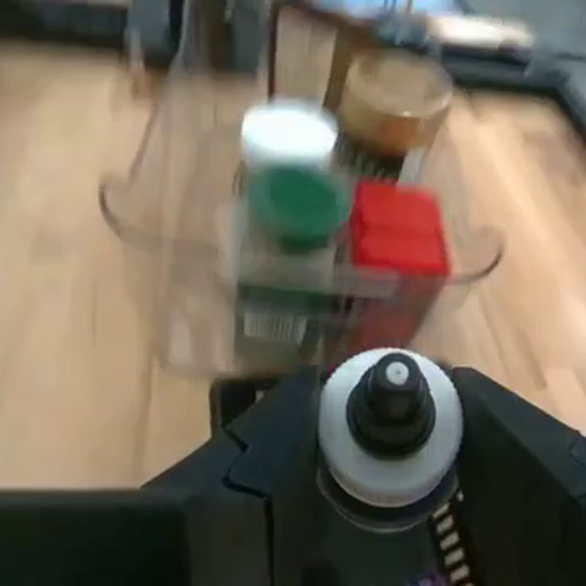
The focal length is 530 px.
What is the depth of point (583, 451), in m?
0.069
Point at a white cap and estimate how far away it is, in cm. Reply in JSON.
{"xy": [288, 129], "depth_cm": 24.8}
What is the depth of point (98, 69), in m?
0.442
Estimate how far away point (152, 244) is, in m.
0.201
